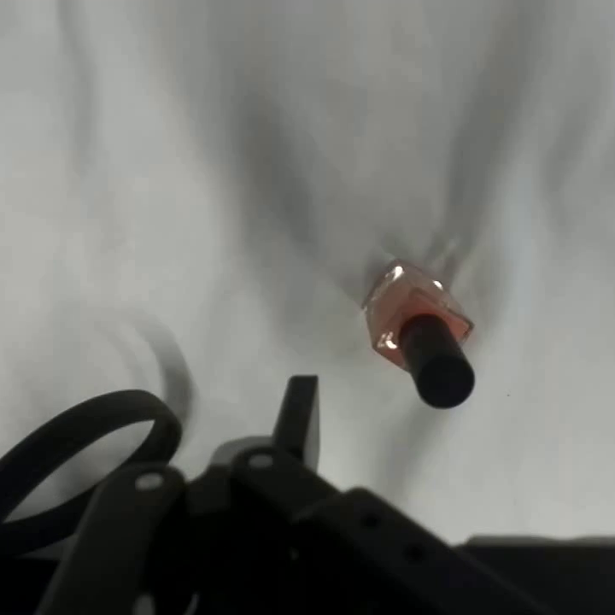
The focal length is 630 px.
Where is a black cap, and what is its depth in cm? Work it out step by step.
Position in the image: (437, 364)
Edge pixels: (411, 373), (460, 348)
Span in pixels = sqrt((460 - 411)^2 + (373 - 348)^2) = 55 px
Physical span ≈ 1.6 cm
Distance from the camera = focal length * physical span / span in pixels = 630 * 1.6 / 55 = 18.3 cm
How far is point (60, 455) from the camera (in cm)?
19.3
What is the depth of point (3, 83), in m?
0.215
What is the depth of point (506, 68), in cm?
22.9
